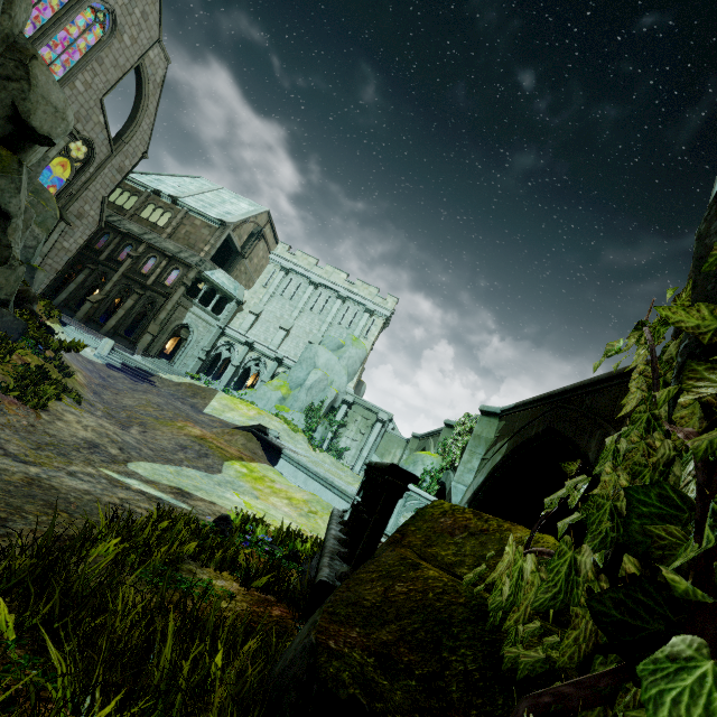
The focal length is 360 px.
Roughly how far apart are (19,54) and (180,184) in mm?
34518

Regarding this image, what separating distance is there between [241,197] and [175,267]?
13.3 m

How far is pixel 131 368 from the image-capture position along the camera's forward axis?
22328 millimetres

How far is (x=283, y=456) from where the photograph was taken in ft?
46.9

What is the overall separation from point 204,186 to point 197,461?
38.5 metres

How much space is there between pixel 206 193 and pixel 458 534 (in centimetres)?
4395

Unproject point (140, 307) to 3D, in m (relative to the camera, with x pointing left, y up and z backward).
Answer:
(18.95, 4.43, -31.17)

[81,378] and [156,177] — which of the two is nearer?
[81,378]

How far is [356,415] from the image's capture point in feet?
107

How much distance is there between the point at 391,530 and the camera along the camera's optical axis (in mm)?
5988

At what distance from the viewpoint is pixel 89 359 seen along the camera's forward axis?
64.1 ft

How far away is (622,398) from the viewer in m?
7.08

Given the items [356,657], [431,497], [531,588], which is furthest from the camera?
[431,497]

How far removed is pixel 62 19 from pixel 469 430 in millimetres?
31101

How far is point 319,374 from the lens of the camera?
101ft

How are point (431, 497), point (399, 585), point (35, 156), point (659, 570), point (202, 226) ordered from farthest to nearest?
point (202, 226) → point (35, 156) → point (431, 497) → point (399, 585) → point (659, 570)

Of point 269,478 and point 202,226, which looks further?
point 202,226

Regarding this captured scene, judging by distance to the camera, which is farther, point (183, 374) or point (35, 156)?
point (183, 374)

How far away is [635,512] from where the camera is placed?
45.5 inches

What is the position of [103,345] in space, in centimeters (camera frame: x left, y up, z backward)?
(1554, 79, -2186)

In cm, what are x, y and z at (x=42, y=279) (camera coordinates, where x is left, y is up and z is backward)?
(1830, 457, -2073)

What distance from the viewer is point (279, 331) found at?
113ft

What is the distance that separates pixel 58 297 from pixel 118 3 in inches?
841
